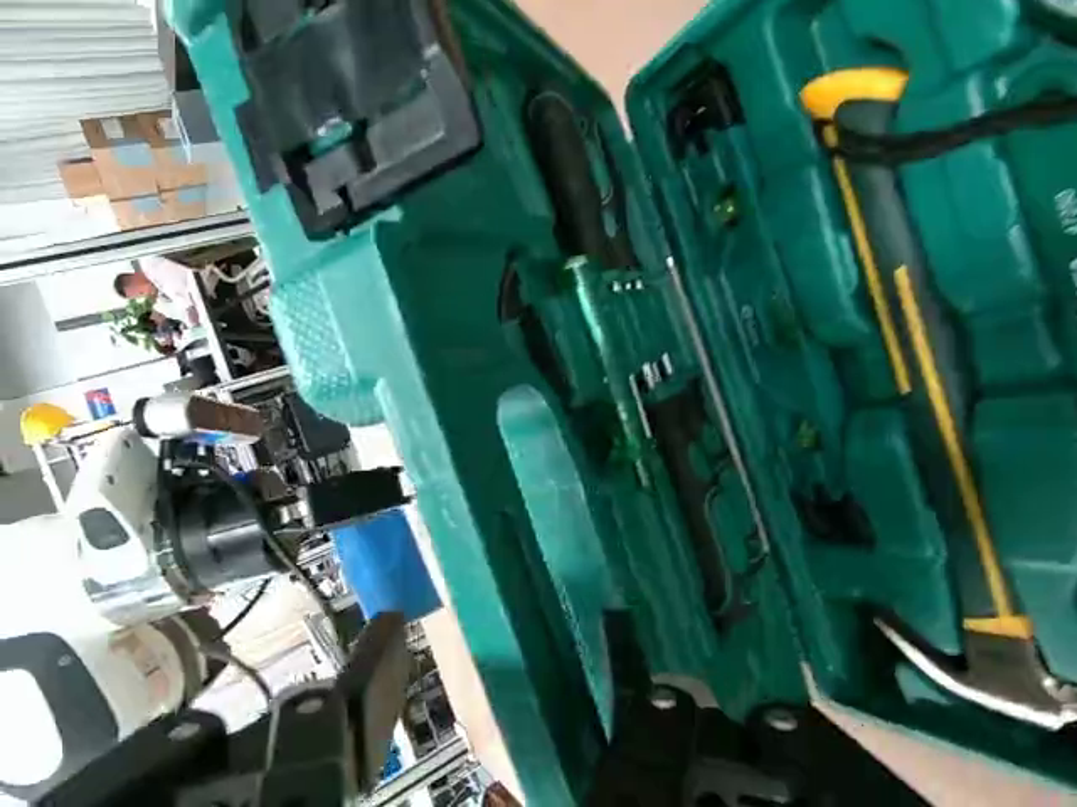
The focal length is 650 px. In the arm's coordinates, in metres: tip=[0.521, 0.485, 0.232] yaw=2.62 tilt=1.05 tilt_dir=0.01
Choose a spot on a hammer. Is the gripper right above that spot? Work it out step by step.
Hammer: pixel (909, 337)
Where the gripper would land: (580, 593)
Offset right in the picture ≈ -0.023 m (measured in the arm's xy plane; from this camera angle, the point appears right of the landing spot)
Offset up in the picture ≈ 0.012 m
Picture right, in the arm's axes = (cos(yaw), sin(yaw)) = (cos(2.62), sin(2.62)) = (-0.867, 0.498)
Picture up, in the arm's axes = (-sin(yaw), cos(yaw)) = (-0.498, -0.867)
Move = offset right × picture right + offset up × picture up = -0.023 × (-0.867, 0.498) + 0.012 × (-0.498, -0.867) = (0.014, -0.022) m
New position = tip + move = (0.521, 0.485) + (0.014, -0.022) = (0.535, 0.463) m
Distance to move = √(0.014² + (-0.022)²) = 0.026 m
Lined up (within 0.02 m)? 0.026 ≥ 0.02, so no
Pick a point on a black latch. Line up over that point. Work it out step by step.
Black latch: pixel (347, 94)
Where the gripper would land: (580, 593)
Offset right in the picture ≈ -0.040 m
Offset up in the picture ≈ 0.114 m
Picture right, in the arm's axes = (cos(yaw), sin(yaw)) = (cos(2.62), sin(2.62)) = (-0.867, 0.498)
Picture up, in the arm's axes = (-sin(yaw), cos(yaw)) = (-0.498, -0.867)
Move = offset right × picture right + offset up × picture up = -0.040 × (-0.867, 0.498) + 0.114 × (-0.498, -0.867) = (-0.022, -0.119) m
New position = tip + move = (0.521, 0.485) + (-0.022, -0.119) = (0.499, 0.366) m
Distance to move = √((-0.022)² + (-0.119)²) = 0.121 m
Already lined up (within 0.02 m)? 0.121 ≥ 0.02, so no
